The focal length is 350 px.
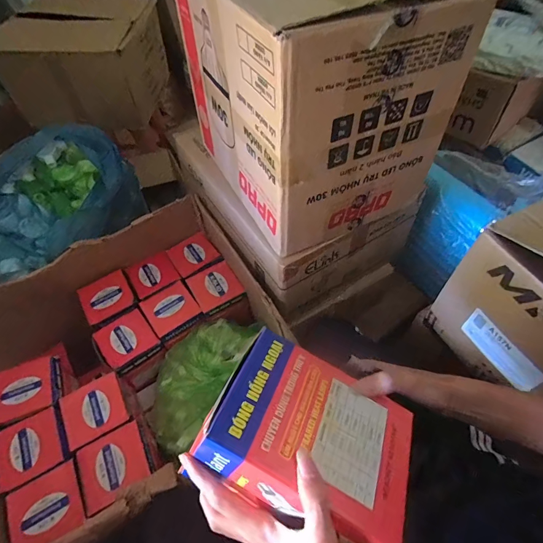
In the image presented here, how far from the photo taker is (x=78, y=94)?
44.81 inches

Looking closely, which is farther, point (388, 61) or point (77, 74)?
point (77, 74)

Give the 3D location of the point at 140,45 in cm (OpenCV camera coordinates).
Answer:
(-39.9, -69.2, 105.9)

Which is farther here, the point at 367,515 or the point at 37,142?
the point at 37,142

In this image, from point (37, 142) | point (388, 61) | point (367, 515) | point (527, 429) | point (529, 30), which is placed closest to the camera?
point (367, 515)

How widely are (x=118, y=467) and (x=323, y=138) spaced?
0.707 metres

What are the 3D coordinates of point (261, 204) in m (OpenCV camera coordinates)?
(-0.016, -0.122, 0.632)

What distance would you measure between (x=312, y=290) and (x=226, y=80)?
44.8 cm

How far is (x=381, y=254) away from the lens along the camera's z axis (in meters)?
0.873

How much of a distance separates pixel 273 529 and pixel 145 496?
376 mm

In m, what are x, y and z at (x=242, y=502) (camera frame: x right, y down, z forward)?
(-0.023, 0.189, 0.300)

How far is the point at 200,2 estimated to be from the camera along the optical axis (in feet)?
1.693

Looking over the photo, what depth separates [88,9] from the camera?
1.241m

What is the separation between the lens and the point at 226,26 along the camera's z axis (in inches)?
18.22

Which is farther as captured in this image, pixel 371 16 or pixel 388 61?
pixel 388 61

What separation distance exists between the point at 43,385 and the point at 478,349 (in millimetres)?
898

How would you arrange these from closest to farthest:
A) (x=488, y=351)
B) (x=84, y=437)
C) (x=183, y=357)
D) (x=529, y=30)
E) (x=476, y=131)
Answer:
(x=488, y=351) < (x=84, y=437) < (x=183, y=357) < (x=529, y=30) < (x=476, y=131)

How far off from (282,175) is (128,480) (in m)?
0.633

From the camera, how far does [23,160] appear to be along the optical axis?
3.402 feet

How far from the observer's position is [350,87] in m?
0.438

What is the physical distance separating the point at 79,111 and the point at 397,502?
4.549ft

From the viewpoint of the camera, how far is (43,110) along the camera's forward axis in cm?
119.4

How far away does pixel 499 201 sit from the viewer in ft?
2.739
